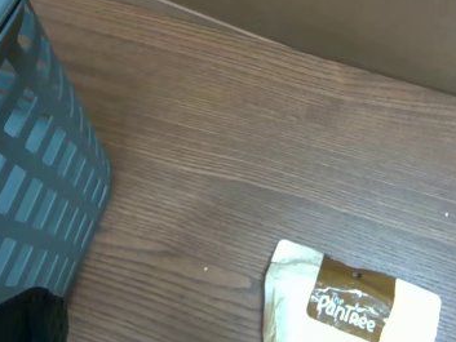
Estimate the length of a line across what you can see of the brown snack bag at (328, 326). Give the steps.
Physical size ≈ 14.8 cm
Edge pixels: (264, 317), (432, 341)
Size in pixels = √((432 - 264)² + (341 - 317)²) = 170 px
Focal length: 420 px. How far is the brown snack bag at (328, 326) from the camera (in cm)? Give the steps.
Distance = focal length × physical size / size in pixels = 420 × 14.8 / 170 = 36.6 cm
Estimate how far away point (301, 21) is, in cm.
47.0
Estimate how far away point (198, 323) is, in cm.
37.6
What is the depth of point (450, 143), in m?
0.44
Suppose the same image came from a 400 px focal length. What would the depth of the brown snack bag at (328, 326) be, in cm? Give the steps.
Distance = focal length × physical size / size in pixels = 400 × 14.8 / 170 = 34.8 cm
